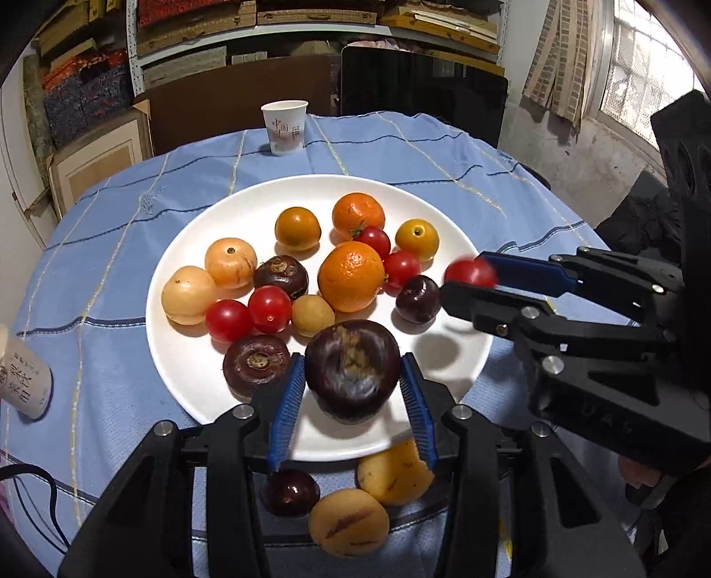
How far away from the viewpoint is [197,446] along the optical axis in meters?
0.063

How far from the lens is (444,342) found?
0.588 feet

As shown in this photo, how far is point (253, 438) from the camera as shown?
0.219 ft

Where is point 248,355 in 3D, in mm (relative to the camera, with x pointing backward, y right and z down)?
(-145, -58, 35)

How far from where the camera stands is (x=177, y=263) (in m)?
0.186

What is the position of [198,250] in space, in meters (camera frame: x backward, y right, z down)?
(-0.205, -0.129, -0.036)

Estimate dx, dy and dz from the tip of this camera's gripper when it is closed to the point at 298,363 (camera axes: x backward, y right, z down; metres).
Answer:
(0.021, -0.021, -0.006)

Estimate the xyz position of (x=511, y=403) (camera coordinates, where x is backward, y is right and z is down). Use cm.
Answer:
(-16.0, 11.4, 7.8)

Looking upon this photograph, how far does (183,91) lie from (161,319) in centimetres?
120.2

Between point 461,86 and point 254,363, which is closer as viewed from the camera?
point 254,363

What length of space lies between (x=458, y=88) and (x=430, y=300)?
144.8 cm

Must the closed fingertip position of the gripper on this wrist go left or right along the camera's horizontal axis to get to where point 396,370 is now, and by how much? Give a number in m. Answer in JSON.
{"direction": "right", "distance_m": 0.019}

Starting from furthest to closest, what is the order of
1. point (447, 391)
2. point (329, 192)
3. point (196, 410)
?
1. point (329, 192)
2. point (196, 410)
3. point (447, 391)

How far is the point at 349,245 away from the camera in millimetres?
174

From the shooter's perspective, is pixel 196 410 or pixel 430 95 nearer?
pixel 196 410

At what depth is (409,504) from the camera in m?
0.121

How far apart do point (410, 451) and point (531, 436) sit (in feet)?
0.233

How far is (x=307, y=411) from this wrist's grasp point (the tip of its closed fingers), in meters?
0.045

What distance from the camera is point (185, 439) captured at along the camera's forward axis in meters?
0.065

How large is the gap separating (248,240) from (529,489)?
0.252 metres

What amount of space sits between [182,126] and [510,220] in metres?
1.247

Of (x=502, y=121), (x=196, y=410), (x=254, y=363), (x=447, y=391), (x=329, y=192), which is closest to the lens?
(x=447, y=391)

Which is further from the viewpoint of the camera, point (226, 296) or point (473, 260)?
point (226, 296)

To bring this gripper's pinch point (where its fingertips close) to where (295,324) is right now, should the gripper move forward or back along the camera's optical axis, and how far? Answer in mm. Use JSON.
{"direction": "forward", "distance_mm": 38}

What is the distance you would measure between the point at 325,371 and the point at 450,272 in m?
0.078

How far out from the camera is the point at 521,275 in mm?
123

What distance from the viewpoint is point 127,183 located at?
0.345 meters
